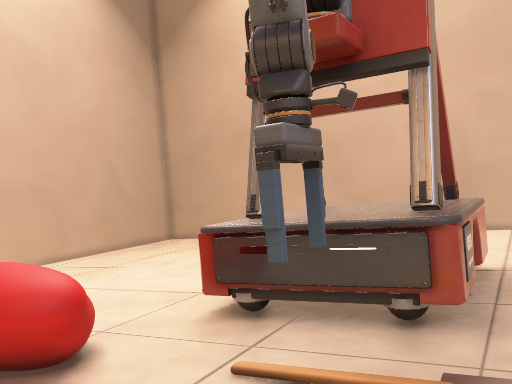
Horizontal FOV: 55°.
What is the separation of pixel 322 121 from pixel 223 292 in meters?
1.61

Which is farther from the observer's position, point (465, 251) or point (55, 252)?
point (55, 252)

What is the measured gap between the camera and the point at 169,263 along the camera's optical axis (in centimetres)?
190.6

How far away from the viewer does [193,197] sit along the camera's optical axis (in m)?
2.89

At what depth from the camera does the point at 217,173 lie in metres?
2.80

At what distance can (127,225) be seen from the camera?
8.744 ft

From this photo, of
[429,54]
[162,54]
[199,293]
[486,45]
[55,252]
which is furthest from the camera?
[162,54]

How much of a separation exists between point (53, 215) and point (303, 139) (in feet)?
6.20

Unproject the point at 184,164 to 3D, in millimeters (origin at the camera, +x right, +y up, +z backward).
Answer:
(-426, 164, -2908)

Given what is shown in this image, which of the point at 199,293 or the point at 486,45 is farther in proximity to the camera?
the point at 486,45

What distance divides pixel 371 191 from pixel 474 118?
56.0 centimetres

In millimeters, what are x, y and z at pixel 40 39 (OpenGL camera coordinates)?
(-999, 707, -2260)

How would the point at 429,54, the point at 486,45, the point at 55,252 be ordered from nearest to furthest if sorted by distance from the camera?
the point at 429,54 < the point at 486,45 < the point at 55,252

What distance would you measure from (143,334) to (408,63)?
0.76 metres

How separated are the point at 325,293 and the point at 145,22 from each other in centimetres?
245.5

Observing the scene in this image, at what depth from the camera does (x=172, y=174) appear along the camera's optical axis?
295.5 cm

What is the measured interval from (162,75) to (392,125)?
1.43 metres

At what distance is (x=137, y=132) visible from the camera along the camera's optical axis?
278.6cm

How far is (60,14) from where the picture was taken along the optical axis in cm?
236.9

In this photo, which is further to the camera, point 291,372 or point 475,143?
point 475,143

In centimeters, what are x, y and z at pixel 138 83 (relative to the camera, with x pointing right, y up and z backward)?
(-68.0, 62.8, -282.2)

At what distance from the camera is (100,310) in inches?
46.33

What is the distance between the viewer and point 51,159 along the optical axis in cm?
226.6
